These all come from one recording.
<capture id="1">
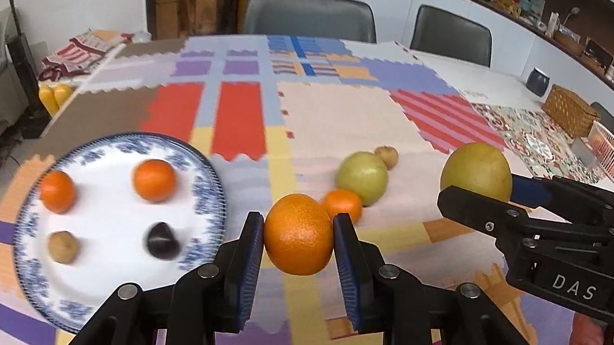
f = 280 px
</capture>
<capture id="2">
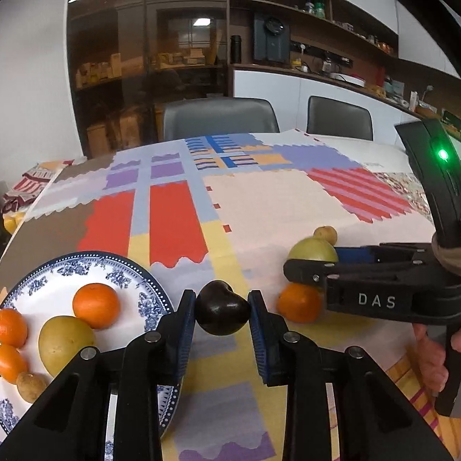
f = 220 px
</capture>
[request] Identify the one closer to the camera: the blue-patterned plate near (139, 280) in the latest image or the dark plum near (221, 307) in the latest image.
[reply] dark plum
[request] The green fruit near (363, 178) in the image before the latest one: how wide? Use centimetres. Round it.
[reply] 5
